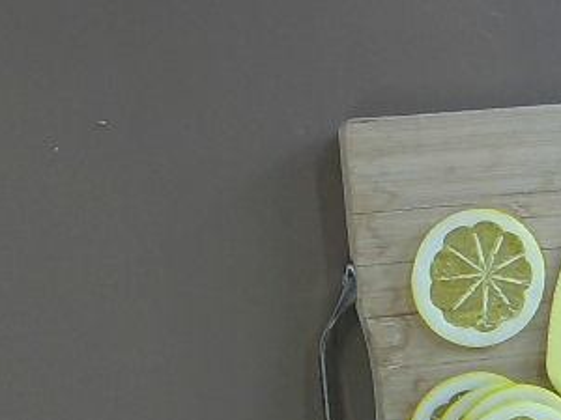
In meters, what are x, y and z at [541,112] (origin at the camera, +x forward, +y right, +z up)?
(0.368, 0.111, 0.042)

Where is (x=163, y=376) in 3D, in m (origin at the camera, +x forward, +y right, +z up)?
(0.367, -0.049, -0.070)

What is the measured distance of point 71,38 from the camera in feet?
1.22

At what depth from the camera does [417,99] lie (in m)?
0.38

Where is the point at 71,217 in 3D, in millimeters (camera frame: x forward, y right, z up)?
(367, -86, -3)

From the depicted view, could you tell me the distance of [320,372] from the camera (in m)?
0.37

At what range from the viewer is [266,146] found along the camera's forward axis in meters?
0.38

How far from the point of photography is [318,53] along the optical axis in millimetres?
379

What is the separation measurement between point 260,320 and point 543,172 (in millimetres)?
136

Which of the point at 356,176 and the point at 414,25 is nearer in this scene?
the point at 356,176

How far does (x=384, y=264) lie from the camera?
14.11 inches

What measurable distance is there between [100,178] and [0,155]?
4.1cm

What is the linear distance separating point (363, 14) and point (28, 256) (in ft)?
0.58

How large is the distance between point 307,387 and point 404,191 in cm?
9.4

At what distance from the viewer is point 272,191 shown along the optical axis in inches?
14.73

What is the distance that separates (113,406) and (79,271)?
0.06 m

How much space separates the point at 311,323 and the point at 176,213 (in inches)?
2.92

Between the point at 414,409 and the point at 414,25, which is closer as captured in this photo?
the point at 414,409

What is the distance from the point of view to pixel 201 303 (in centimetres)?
36.9

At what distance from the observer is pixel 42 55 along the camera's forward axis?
0.37 meters
